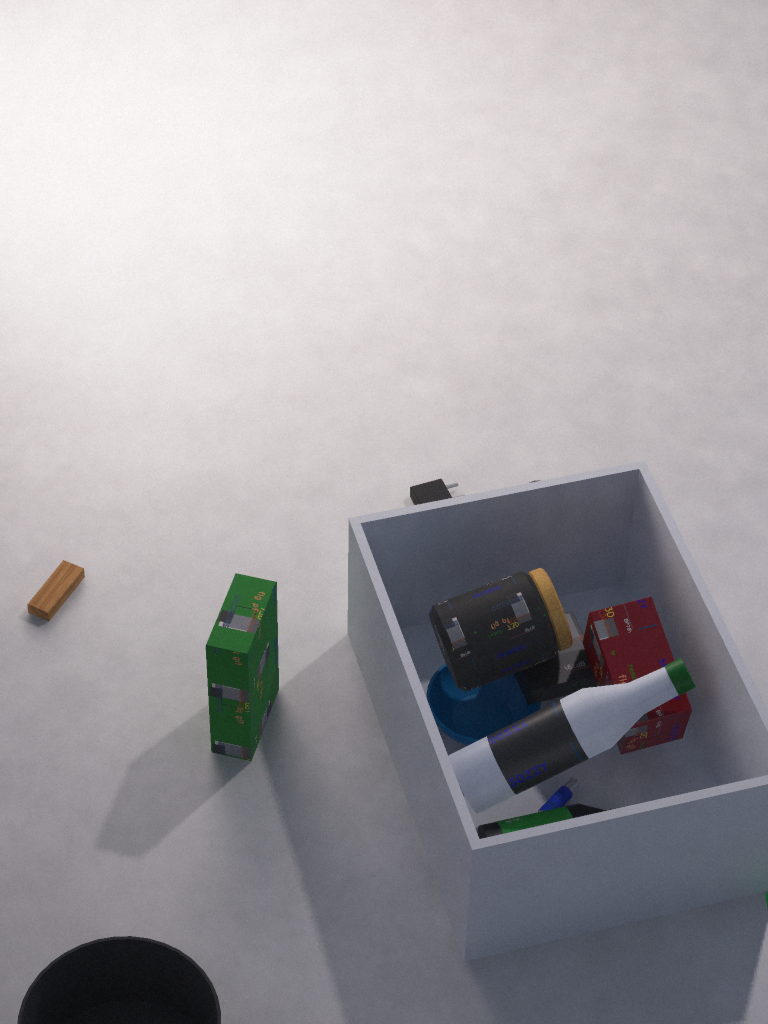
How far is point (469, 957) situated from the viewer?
2253mm

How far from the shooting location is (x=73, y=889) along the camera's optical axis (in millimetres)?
2302

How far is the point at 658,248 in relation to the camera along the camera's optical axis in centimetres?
293.2

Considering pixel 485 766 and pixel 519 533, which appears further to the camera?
pixel 519 533

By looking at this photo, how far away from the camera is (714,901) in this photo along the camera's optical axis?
2.300 metres

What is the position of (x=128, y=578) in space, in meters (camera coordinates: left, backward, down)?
(0.261, -2.565, 0.068)

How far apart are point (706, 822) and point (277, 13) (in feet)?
4.740

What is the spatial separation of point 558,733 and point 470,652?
0.124 m

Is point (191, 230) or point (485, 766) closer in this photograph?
point (485, 766)

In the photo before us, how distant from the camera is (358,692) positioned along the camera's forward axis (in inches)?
97.11

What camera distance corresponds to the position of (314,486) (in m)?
2.658

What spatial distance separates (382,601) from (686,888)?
14.97 inches

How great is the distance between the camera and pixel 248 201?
9.771 ft

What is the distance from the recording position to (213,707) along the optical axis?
2.360 meters

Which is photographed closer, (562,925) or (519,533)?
(562,925)

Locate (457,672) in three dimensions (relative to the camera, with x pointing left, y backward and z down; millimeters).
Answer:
(-69, -2349, 150)

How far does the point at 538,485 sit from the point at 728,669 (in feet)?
0.889
